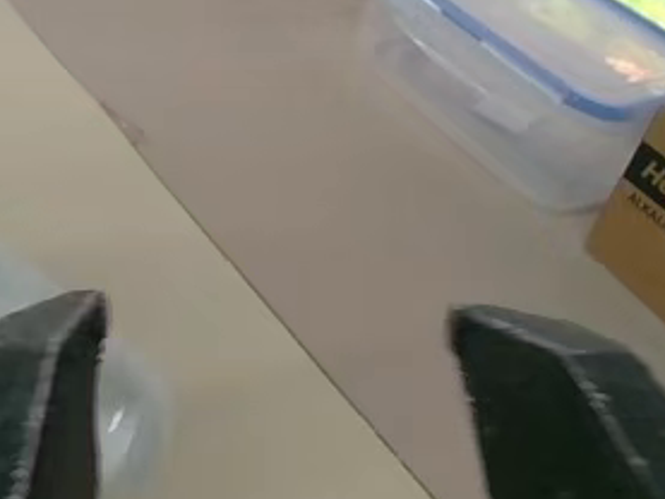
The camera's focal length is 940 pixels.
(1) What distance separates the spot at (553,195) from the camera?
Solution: Its depth is about 19.4 in.
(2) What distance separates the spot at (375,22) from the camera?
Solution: Its depth is about 22.3 in.
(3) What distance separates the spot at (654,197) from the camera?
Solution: Its depth is about 17.3 in.
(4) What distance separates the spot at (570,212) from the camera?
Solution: Its depth is about 19.9 in.
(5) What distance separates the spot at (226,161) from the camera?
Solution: Its depth is about 18.3 in.
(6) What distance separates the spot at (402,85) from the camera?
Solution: Its depth is about 21.9 in.
